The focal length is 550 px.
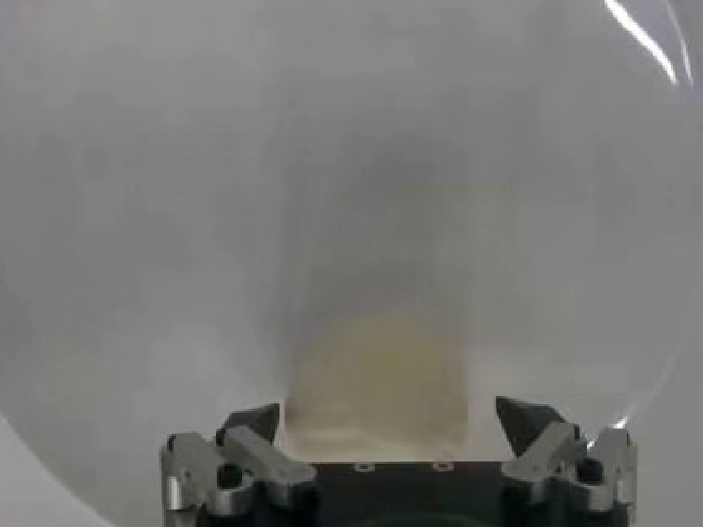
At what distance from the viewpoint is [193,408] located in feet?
0.75

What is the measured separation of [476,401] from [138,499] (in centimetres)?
15.3

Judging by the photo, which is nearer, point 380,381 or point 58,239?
point 58,239

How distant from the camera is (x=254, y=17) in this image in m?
0.22

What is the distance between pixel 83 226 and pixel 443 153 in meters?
0.15

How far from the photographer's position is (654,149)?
0.24 meters

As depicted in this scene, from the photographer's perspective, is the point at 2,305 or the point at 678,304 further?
the point at 678,304

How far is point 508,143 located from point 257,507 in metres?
0.18

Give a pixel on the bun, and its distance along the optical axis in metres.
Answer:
[378,372], 0.240 metres

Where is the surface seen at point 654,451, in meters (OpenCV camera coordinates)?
(0.161, 0.100, 0.279)

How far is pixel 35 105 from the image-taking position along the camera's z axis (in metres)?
0.20

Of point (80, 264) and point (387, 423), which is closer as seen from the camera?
point (80, 264)

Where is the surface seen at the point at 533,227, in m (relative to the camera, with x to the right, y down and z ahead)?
(0.084, -0.016, 0.251)

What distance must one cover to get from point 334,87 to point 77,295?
132mm

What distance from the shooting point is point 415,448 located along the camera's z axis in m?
0.24

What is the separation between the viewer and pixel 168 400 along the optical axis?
226 mm

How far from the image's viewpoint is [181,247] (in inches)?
8.77

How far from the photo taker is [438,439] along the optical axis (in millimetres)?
244
